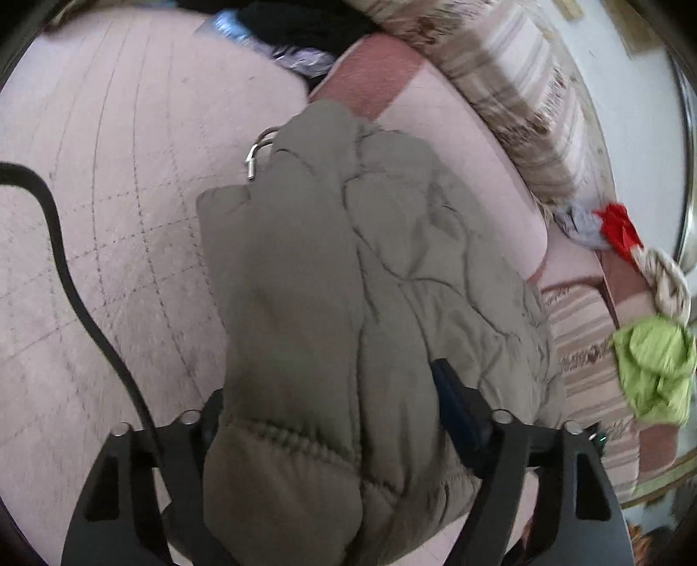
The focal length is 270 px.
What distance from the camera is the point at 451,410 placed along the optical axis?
0.084 metres

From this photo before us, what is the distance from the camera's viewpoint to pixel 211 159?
0.179m

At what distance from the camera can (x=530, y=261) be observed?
2.085 ft

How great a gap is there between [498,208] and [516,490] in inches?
23.39

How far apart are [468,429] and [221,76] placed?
1.241 feet

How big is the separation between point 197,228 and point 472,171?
485mm

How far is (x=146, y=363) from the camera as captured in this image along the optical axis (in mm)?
107

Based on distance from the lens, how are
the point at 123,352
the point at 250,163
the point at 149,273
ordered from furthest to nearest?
1. the point at 250,163
2. the point at 149,273
3. the point at 123,352

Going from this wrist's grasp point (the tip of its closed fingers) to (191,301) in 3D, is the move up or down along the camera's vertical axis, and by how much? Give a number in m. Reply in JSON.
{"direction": "up", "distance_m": 0.029}

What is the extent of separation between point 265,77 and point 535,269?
82.1 cm

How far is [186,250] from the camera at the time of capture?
14.5 cm

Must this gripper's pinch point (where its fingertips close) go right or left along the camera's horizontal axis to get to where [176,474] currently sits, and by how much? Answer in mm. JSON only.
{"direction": "left", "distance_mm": 42}

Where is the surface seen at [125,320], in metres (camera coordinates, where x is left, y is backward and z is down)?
(0.118, -0.106, 0.015)

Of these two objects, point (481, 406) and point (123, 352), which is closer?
point (481, 406)

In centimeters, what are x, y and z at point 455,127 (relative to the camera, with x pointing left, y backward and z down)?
(-19.6, -38.8, -29.6)

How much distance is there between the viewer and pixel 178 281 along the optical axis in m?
0.136

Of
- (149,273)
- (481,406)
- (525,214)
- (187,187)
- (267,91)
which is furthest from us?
(525,214)

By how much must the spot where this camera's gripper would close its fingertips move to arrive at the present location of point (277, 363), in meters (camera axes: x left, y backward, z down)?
(0.022, 0.051, -0.012)

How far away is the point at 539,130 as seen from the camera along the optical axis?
1.237ft

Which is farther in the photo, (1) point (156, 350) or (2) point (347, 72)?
(2) point (347, 72)

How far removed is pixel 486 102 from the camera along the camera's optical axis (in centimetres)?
37.3

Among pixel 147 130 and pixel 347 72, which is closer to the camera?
pixel 147 130

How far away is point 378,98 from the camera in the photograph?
0.347 metres

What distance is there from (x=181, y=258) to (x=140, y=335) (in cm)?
5.4

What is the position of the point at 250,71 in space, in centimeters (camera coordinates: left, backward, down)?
(12.9, -25.1, -29.5)

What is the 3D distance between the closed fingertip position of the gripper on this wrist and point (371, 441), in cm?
5.3

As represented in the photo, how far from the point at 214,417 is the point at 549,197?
79.5 cm
